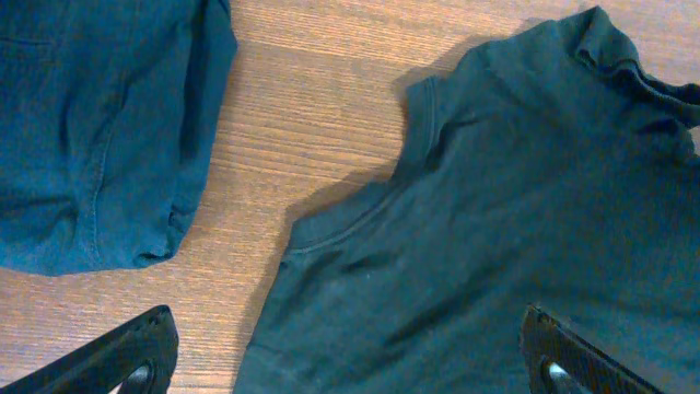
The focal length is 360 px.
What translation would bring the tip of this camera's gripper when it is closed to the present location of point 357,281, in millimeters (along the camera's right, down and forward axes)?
(5, 26, 156)

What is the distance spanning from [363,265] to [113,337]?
0.190 metres

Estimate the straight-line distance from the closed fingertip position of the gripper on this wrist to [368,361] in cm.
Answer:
16.7

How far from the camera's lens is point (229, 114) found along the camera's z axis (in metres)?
0.269

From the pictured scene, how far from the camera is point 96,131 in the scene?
0.216 metres

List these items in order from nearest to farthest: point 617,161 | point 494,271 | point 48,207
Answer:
point 48,207 → point 494,271 → point 617,161

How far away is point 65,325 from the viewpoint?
0.228m

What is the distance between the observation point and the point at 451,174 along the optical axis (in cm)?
27.6

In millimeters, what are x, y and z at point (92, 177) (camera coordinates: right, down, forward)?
(-155, -12, 211)

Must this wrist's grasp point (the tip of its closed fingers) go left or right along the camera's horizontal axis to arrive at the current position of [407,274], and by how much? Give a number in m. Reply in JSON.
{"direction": "right", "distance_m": 0.042}

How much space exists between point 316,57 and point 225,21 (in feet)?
0.241

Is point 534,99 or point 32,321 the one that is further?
point 534,99

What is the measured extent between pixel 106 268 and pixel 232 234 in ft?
0.251

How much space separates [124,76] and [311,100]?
126 mm

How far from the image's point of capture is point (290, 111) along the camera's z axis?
0.903ft

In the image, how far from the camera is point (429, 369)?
246mm

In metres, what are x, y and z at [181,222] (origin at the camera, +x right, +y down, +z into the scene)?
(-0.112, 0.017, 0.233)

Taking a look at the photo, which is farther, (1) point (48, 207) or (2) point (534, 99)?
(2) point (534, 99)

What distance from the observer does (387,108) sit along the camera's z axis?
0.932ft

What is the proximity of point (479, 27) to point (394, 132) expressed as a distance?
128 millimetres

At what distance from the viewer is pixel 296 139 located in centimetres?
27.1

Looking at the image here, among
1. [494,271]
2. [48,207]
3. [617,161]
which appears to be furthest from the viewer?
[617,161]

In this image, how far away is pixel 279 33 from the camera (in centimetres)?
28.6

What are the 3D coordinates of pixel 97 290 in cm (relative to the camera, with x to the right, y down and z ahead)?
(-16.9, 6.2, 23.5)

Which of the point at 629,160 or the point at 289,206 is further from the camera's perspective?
the point at 629,160

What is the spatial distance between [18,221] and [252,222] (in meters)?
0.132

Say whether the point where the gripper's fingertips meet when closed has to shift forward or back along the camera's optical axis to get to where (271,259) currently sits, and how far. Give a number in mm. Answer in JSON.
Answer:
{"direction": "forward", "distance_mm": 157}
